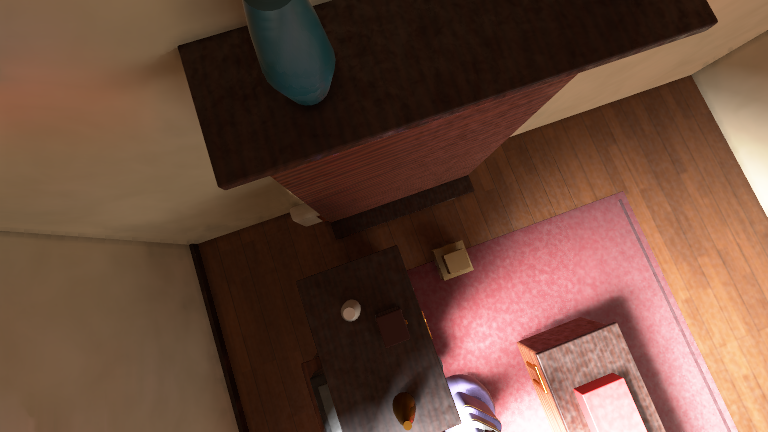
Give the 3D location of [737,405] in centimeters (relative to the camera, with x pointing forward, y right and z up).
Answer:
(284.9, 340.6, -182.6)

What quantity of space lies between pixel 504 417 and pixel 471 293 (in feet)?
3.810

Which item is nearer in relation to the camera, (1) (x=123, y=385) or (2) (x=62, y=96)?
(2) (x=62, y=96)

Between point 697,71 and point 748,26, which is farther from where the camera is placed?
point 697,71

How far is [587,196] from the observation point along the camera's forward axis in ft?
10.210

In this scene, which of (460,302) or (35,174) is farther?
(460,302)

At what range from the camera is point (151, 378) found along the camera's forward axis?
6.434ft

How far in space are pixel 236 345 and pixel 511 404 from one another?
2.665 m

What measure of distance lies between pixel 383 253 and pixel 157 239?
77.27 inches

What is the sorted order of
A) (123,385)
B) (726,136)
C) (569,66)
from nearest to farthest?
(569,66)
(123,385)
(726,136)

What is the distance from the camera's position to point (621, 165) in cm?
317.0

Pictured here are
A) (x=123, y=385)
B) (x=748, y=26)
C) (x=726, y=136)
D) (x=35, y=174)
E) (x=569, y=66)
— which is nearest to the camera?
(x=569, y=66)

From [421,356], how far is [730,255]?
12.153ft

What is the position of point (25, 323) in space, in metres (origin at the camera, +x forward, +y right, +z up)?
(1.403, -1.700, -0.510)

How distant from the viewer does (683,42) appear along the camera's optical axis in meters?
2.231

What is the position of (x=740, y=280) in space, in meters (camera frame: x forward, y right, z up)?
(3.023, 3.644, -0.659)

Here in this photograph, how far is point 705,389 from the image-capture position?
2846mm

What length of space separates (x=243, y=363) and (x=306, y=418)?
0.781m

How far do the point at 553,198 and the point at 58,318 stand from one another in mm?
3878

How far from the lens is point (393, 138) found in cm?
136.3

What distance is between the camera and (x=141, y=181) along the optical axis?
1447 millimetres

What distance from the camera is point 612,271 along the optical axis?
298.7cm

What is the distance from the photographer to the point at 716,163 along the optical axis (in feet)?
10.493
